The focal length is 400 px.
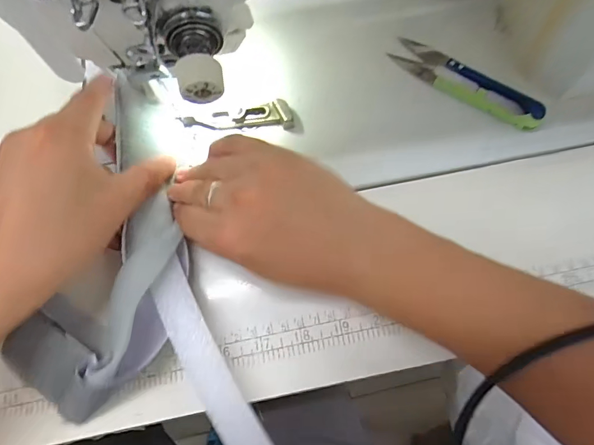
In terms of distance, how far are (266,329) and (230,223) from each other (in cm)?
8.8

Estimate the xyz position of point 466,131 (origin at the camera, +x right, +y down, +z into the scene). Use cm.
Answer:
(12.6, -6.8, 29.8)

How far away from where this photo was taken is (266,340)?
0.26m

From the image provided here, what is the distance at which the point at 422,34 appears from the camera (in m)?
0.32

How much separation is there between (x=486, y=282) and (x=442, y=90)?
159 mm

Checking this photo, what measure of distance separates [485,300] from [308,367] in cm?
11.1

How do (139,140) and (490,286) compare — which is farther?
(139,140)

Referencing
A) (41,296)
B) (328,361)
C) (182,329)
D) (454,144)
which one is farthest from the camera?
(454,144)

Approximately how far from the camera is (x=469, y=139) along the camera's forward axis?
0.971 feet

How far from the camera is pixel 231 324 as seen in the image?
0.845 ft

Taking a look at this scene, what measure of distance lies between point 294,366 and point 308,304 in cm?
3.9

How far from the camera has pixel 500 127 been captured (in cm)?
29.5

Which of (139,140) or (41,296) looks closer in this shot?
(41,296)

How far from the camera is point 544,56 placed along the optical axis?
0.960ft

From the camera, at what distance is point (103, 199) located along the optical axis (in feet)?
0.71

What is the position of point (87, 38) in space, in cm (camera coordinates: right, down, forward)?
(-9.7, -8.5, 18.5)

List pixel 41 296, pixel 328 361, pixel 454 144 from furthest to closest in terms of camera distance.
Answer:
pixel 454 144 > pixel 328 361 > pixel 41 296

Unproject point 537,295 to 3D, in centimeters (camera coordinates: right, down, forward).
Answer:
(12.4, 3.8, 20.7)

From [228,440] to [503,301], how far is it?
0.17 metres

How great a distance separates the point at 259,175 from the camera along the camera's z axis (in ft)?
0.70

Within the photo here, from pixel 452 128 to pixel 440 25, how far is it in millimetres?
93

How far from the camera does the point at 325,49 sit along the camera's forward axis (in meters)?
0.31
